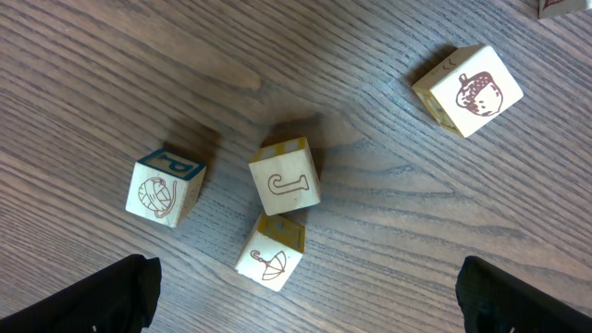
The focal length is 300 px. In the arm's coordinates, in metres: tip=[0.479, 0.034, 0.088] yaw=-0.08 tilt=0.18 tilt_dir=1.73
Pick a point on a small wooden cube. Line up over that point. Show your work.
Small wooden cube: pixel (167, 177)
Where the gripper would land: (300, 199)
Gap right in the image ≈ -0.069 m
Gap up in the image ≈ 0.010 m
Image right, in the arm's axes = (cos(yaw), sin(yaw)) = (cos(-0.08), sin(-0.08)) = (0.997, -0.080)
Image up, in the arm's axes = (-sin(yaw), cos(yaw)) = (0.080, 0.997)
Move = gap right * image right + gap up * image up = -0.069 * (0.997, -0.080) + 0.010 * (0.080, 0.997) = (-0.068, 0.015) m
New position = tip + move = (0.479, 0.034) + (-0.068, 0.015) = (0.411, 0.049) m
Length of the move = sqrt((-0.068)^2 + 0.015^2) = 0.070 m
Lined up before moving (within 0.02 m)? 0.070 >= 0.02, so no
